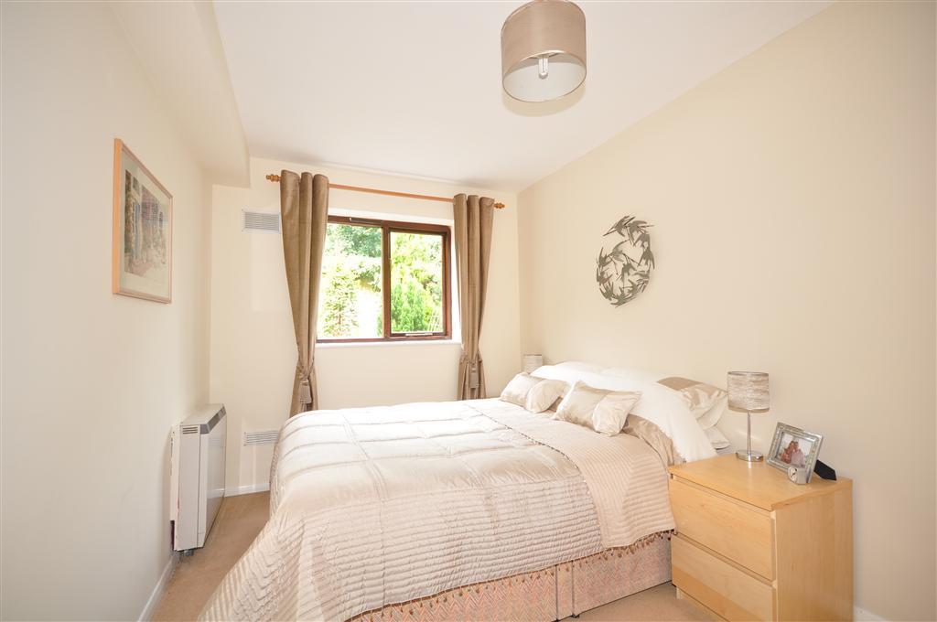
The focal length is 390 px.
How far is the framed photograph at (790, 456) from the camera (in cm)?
155.8
